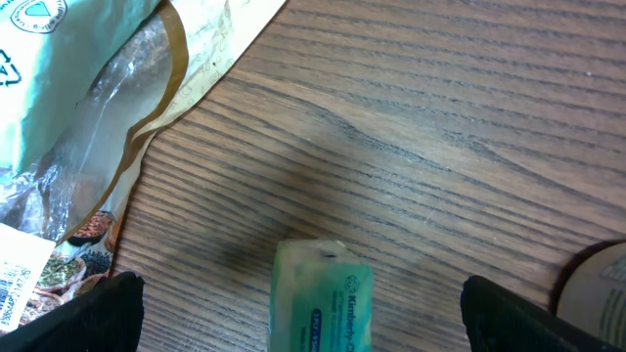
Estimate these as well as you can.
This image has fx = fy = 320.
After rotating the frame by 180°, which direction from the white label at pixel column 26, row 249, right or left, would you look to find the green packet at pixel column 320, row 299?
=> left
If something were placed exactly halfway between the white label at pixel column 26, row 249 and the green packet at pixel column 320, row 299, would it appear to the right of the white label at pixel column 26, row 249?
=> yes
